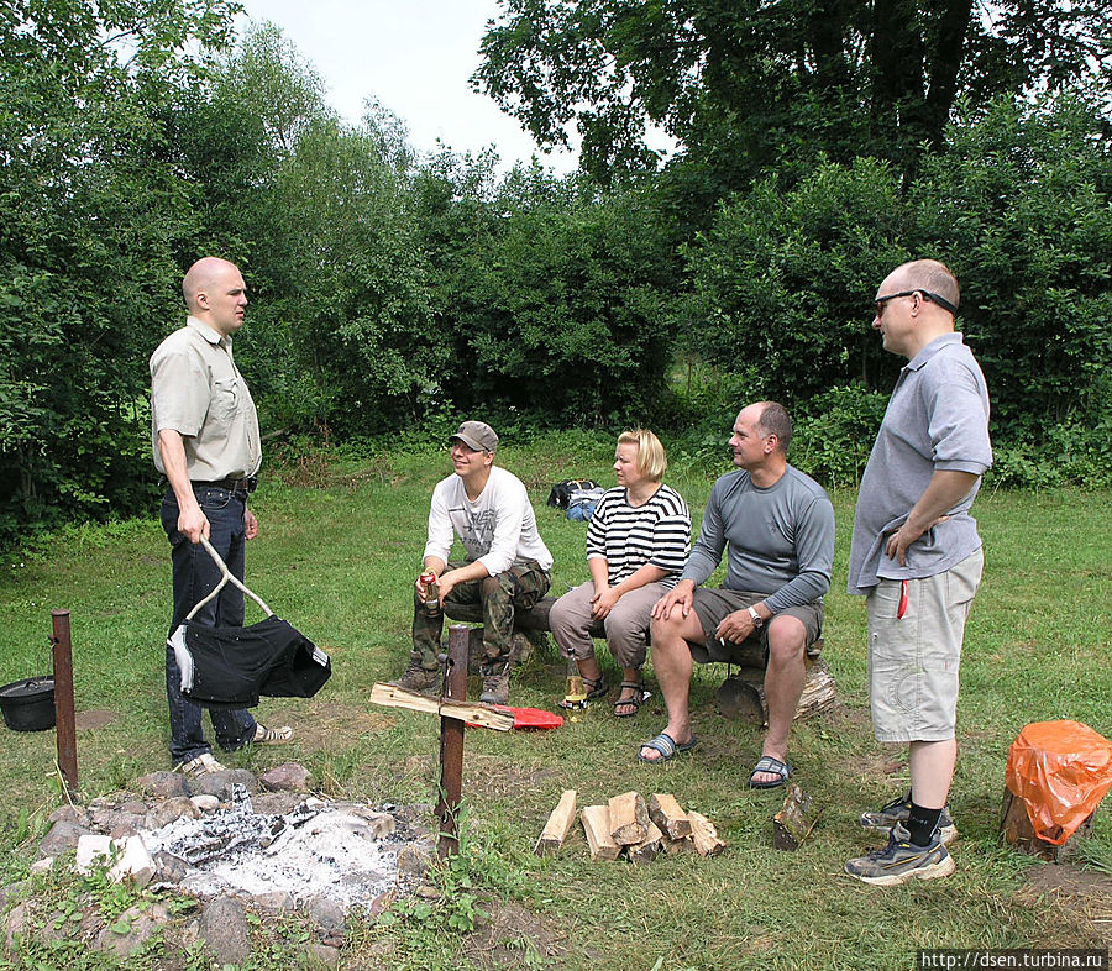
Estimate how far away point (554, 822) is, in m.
3.38
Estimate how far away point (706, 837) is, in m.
3.37
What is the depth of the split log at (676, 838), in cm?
336.5
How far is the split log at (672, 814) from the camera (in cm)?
340.4
